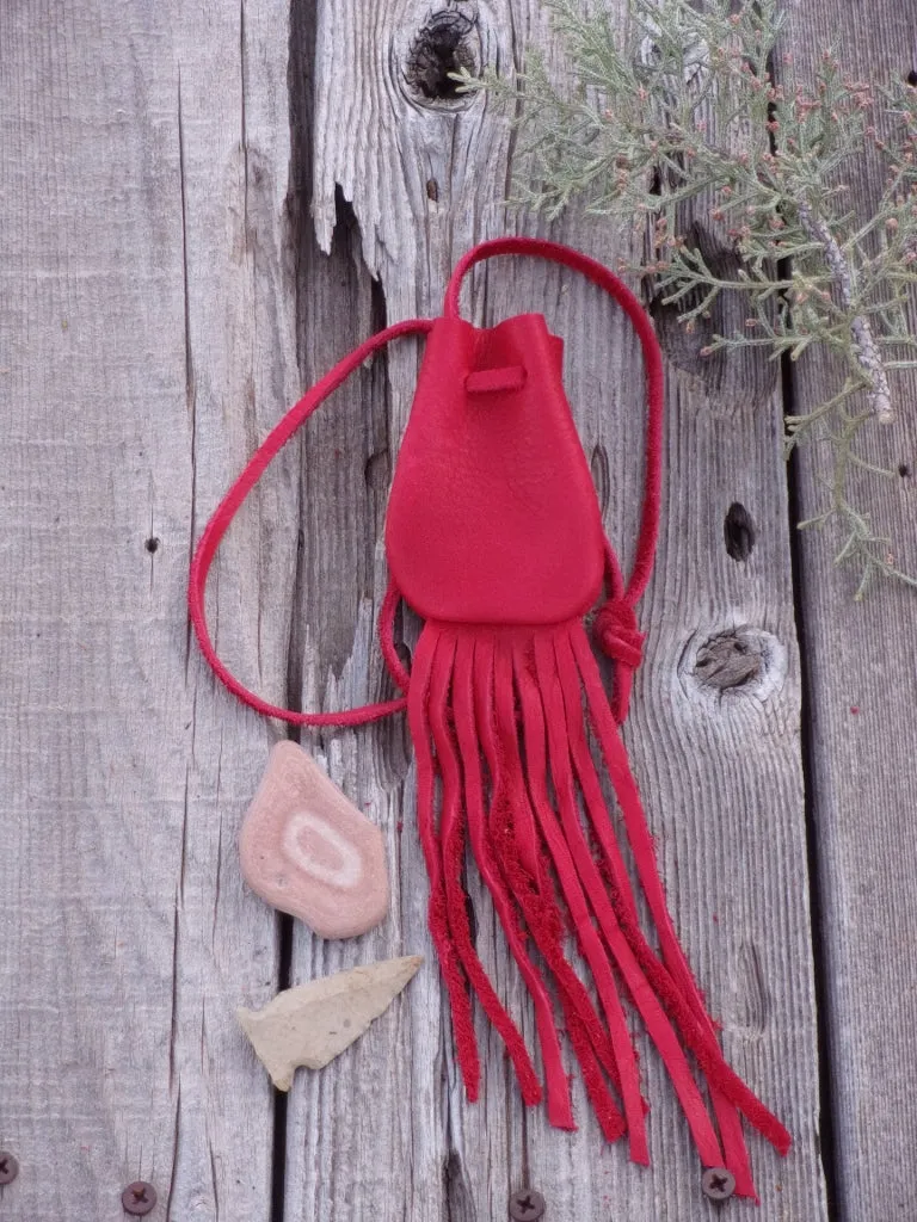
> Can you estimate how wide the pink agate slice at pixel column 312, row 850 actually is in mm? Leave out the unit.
37
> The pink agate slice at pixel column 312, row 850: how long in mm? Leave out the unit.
53
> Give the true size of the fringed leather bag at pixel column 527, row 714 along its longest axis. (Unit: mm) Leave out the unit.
246
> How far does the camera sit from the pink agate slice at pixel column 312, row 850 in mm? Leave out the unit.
497
